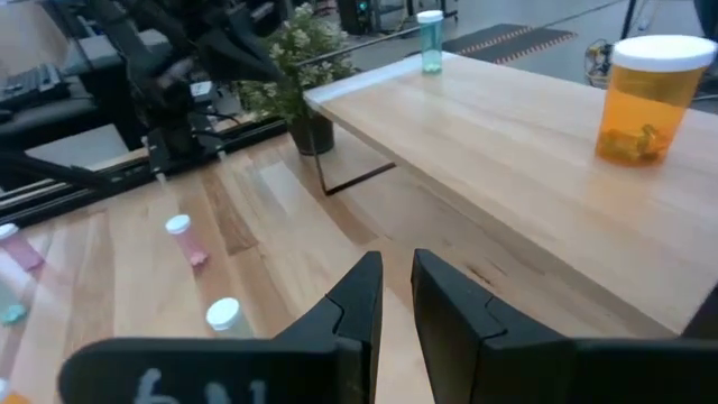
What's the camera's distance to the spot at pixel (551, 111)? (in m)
Its depth is about 0.295m.
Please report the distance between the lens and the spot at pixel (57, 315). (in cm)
I'd say 41.0cm.
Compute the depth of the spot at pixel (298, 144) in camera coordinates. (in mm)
Roughly 613mm.
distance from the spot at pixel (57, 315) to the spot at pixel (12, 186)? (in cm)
That's roughly 42.7cm.
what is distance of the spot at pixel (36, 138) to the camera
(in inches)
Estimated at 35.4in.
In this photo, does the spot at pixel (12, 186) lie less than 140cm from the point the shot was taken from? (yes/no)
Yes.
